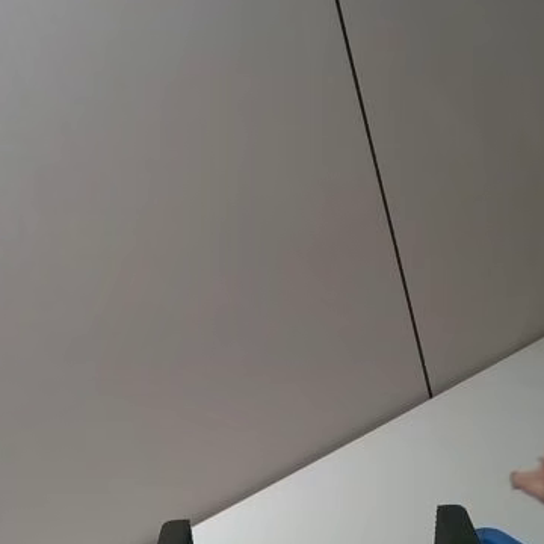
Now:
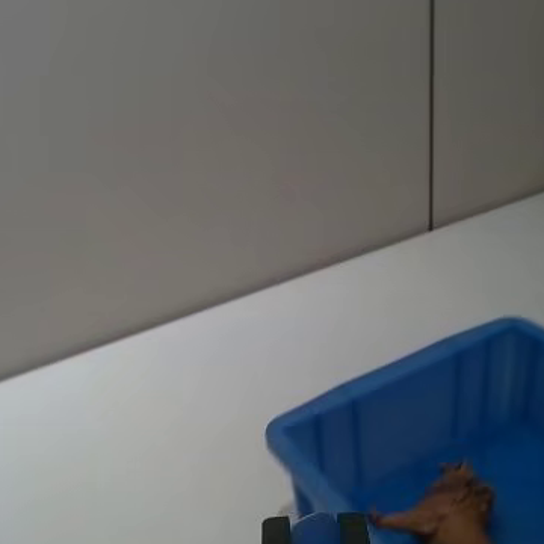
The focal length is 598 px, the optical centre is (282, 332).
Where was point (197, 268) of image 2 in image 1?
[192, 480]
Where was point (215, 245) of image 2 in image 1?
[207, 455]
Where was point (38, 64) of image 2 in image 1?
[18, 328]
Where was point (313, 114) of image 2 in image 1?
[286, 316]
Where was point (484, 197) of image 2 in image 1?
[480, 354]
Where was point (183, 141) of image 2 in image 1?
[162, 366]
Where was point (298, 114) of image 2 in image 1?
[271, 319]
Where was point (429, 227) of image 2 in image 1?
[429, 393]
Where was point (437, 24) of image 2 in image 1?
[393, 213]
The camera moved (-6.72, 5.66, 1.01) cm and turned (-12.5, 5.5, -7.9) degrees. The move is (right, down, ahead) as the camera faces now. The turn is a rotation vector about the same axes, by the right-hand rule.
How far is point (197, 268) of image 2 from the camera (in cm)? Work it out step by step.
Match in image 1: (192, 480)
Lens distortion: small
Corrected for the turn = (192, 480) rotated by (12.5, -5.5, 7.9) degrees = (125, 331)
Shift in x = 125 - 197 = -72 px
Pixels from centre = 125 - 282 = -157 px
Depth = (focal length * move right - pixels from centre * move ahead) / shift = (598 * (-6.72) - (-157) * 1.01) / (-72) = (-4018.56 - (-158.57)) / (-72) = -3859.99 / (-72) = 53.6 cm
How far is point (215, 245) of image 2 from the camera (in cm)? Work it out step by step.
Match in image 1: (207, 455)
Lens distortion: small
Corrected for the turn = (207, 455) rotated by (12.5, -5.5, 7.9) degrees = (142, 309)
Shift in x = 142 - 215 = -73 px
Pixels from centre = 142 - 282 = -140 px
Depth = (focal length * move right - pixels from centre * move ahead) / shift = (598 * (-6.72) - (-140) * 1.01) / (-73) = (-4018.56 - (-141.4)) / (-73) = -3877.16 / (-73) = 53.1 cm
